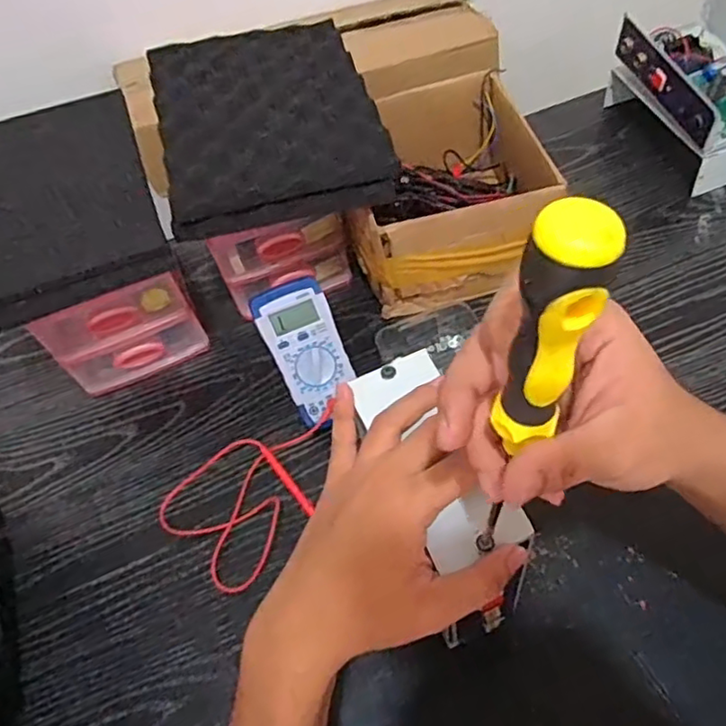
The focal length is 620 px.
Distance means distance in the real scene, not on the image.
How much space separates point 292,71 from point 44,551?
51.1cm

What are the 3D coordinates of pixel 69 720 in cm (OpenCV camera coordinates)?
(-22.1, 27.5, 50.7)

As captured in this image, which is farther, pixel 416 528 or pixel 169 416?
pixel 169 416

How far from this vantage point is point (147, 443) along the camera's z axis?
651 millimetres

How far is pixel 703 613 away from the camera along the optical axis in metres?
0.478

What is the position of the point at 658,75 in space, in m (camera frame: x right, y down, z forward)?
(0.357, -0.345, 0.716)

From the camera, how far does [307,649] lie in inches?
12.73

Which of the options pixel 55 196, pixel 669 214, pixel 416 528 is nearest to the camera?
pixel 416 528

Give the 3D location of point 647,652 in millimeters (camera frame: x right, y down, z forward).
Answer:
(229, 234, 470)

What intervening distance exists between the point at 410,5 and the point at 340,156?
2.098ft

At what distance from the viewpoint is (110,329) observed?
0.645 m

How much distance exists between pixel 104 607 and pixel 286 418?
22.4cm

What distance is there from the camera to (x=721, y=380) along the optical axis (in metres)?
0.603

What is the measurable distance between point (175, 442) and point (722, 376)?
56.1 cm

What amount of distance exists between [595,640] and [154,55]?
71.0 cm

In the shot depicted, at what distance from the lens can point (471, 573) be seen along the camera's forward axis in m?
0.325

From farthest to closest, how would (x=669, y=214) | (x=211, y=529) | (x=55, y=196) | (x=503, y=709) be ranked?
(x=669, y=214)
(x=55, y=196)
(x=211, y=529)
(x=503, y=709)

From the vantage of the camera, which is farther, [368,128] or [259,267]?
[259,267]

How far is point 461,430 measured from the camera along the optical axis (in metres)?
0.245

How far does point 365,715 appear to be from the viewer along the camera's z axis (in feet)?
1.552

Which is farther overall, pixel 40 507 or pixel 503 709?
pixel 40 507

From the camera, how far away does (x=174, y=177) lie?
1.911ft

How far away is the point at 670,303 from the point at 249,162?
1.520 ft
